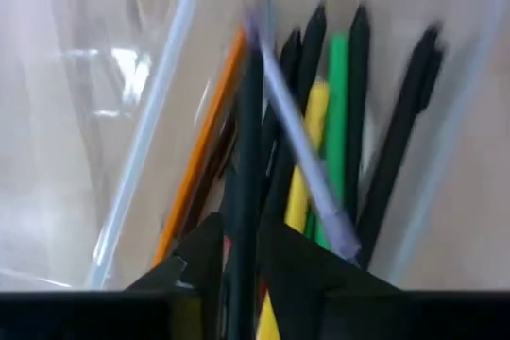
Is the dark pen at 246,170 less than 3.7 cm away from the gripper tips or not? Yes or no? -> no
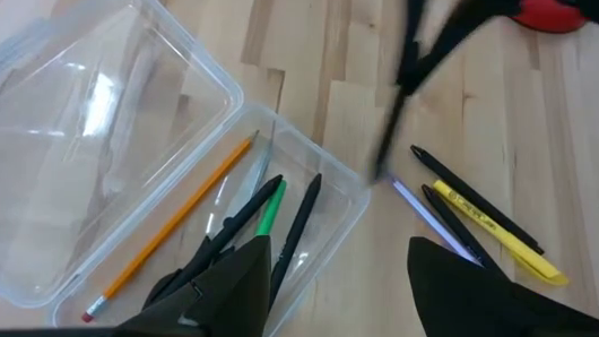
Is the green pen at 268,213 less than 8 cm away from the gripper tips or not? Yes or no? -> no
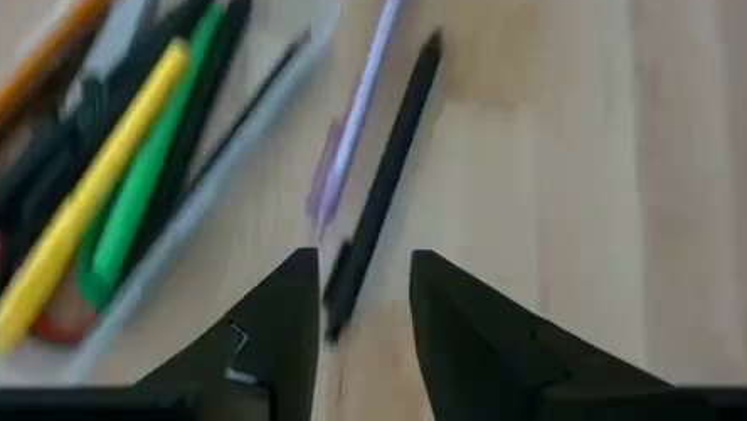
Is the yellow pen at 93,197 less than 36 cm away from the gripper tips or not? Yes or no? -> yes
